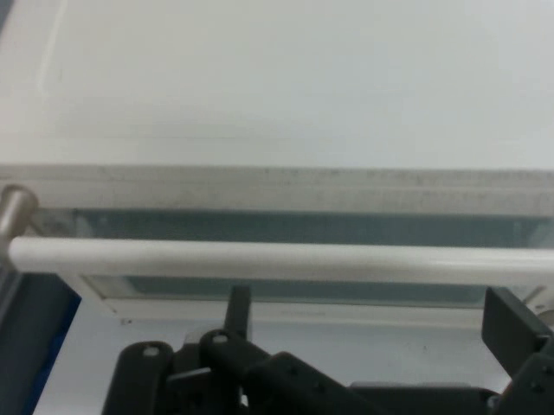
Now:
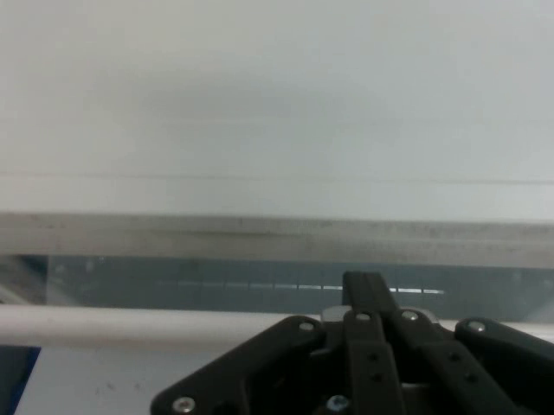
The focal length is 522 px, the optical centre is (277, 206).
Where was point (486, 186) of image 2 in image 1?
[464, 141]
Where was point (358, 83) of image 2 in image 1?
[361, 63]
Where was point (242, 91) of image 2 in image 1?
[266, 70]
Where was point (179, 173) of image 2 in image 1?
[216, 133]
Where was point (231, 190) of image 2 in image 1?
[259, 146]
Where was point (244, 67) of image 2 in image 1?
[267, 52]
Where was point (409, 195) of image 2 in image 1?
[403, 149]
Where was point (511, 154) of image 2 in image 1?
[484, 116]
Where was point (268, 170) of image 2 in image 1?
[288, 131]
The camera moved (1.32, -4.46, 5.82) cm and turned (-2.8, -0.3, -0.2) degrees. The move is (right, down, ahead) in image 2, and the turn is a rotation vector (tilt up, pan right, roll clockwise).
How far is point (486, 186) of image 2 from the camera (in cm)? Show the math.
Same point in image 1: (464, 141)
Lens distortion: small
Corrected for the turn = (464, 141) rotated by (2.8, 0.3, 0.2) degrees = (469, 115)
Shift in y = 115 - 186 = -71 px
Pixels from centre = 115 - 206 = -91 px
Depth = (focal length * move down - pixels from centre * move ahead) / shift = (522 * (-4.46) - (-91) * 5.82) / (-71) = (-2328.12 - (-529.62)) / (-71) = -1798.5 / (-71) = 25.3 cm
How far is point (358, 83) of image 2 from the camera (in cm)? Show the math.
Same point in image 1: (361, 63)
Lens distortion: small
Corrected for the turn = (361, 63) rotated by (2.8, 0.3, 0.2) degrees = (366, 35)
Shift in y = 35 - 83 = -48 px
Pixels from centre = 35 - 206 = -171 px
Depth = (focal length * move down - pixels from centre * move ahead) / shift = (522 * (-4.46) - (-171) * 5.82) / (-48) = (-2328.12 - (-995.22)) / (-48) = -1332.9 / (-48) = 27.8 cm
